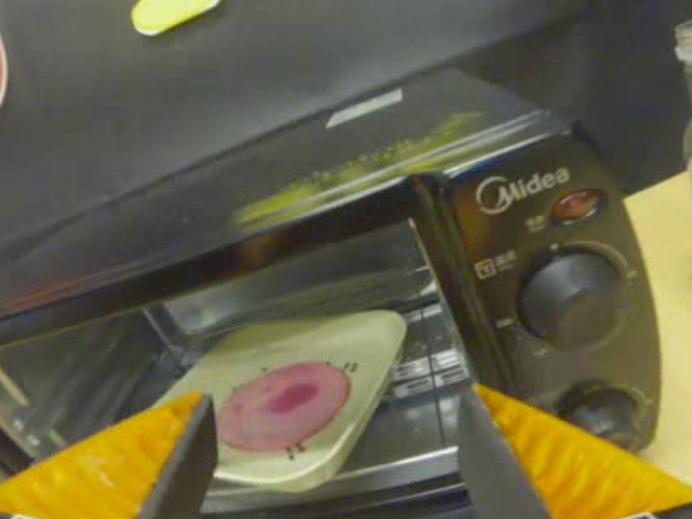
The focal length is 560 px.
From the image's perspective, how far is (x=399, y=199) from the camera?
169mm

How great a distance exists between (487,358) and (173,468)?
0.124 metres

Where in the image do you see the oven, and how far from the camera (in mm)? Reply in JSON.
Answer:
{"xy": [257, 252], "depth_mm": 179}

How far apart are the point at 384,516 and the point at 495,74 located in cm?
50.3

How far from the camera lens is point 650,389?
0.693ft

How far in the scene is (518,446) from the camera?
4.50 inches

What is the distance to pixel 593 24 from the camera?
20.37 inches

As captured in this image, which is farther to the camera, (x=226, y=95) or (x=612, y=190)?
(x=226, y=95)

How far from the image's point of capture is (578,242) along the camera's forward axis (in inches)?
6.86

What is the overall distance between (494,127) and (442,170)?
4.1 cm

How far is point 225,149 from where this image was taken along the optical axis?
1.930 feet

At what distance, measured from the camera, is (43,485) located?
0.305 ft

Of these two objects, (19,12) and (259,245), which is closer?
(259,245)

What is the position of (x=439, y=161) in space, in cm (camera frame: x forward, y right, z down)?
(17.3, 3.1, -3.5)

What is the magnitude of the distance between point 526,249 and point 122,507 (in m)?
0.146

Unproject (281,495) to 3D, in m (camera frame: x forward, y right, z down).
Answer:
(0.258, -0.032, 0.141)

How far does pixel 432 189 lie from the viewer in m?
0.167

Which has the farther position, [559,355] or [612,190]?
[559,355]
